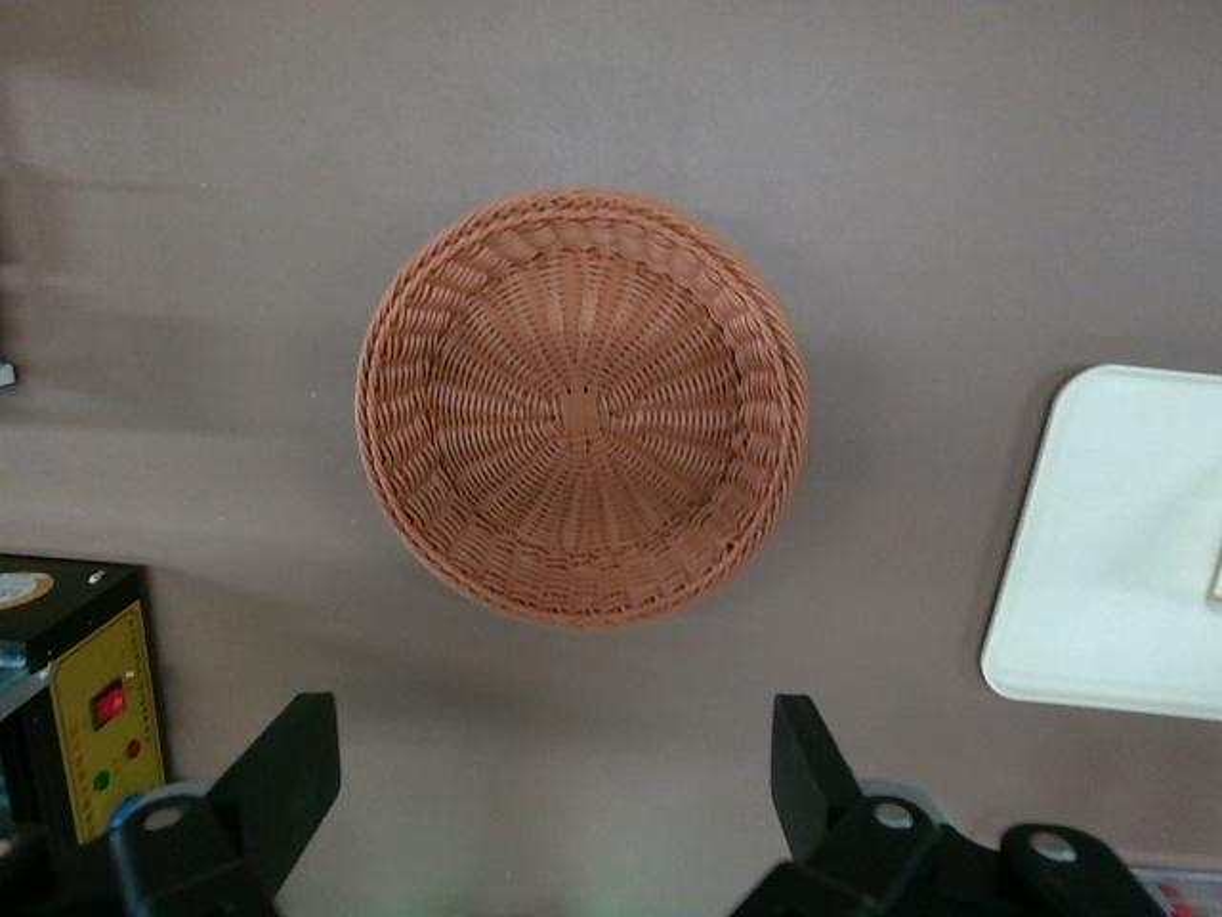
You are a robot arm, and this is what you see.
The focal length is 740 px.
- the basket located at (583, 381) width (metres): 0.292
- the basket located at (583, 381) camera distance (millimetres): 515
